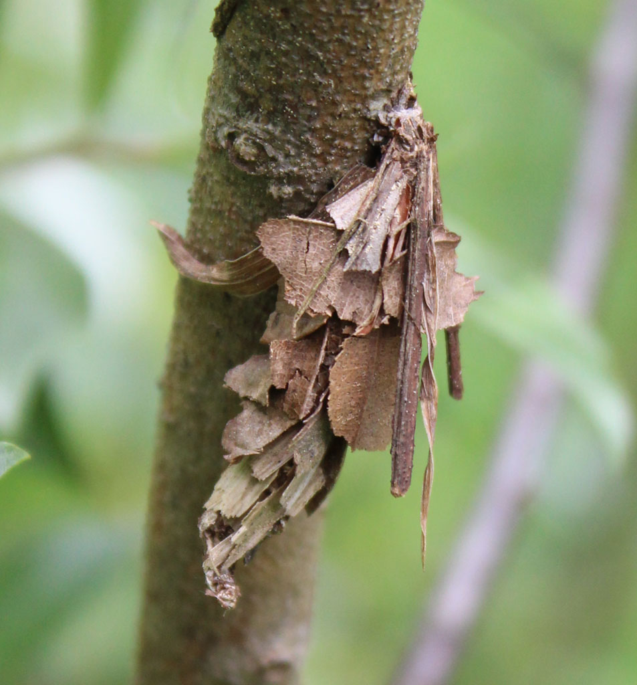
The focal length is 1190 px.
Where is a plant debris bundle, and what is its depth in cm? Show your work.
Location: (337, 342)
Opposite edges: (230, 605), (410, 87)
Apparent size = √((410 - 230)² + (605 - 87)²) = 548 px
True size ≈ 4.3 cm
Distance = focal length × true size / apparent size = 1190 × 4.3 / 548 = 9.3 cm
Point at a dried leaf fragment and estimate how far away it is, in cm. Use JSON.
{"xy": [365, 389], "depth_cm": 9.5}
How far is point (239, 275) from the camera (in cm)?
9.5
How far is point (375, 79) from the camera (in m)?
0.09
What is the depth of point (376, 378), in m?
0.10
